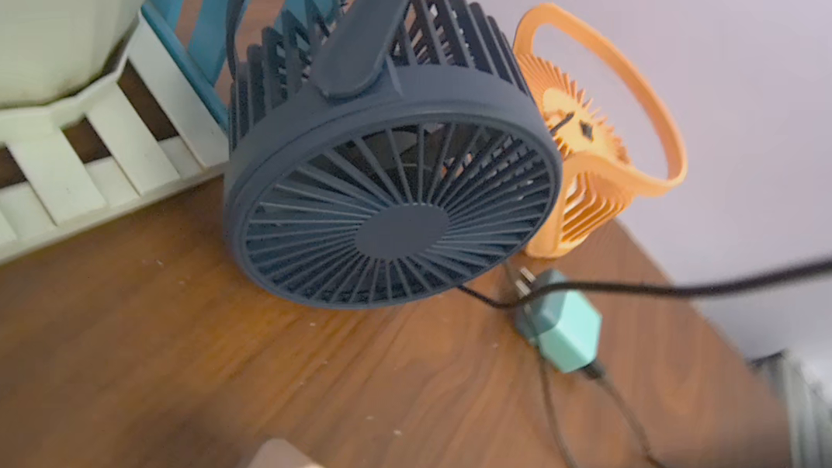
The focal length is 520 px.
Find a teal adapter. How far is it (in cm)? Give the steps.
Pixel: (558, 323)
Edge pixels: (538, 300), (595, 359)
Apparent span = √((595 − 538)² + (359 − 300)²) = 82 px
Physical span ≈ 4.4 cm
Depth = focal length × physical span / apparent span = 520 × 4.4 / 82 = 27.9 cm
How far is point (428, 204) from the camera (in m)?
0.18
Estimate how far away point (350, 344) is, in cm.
22.8
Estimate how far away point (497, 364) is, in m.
0.28
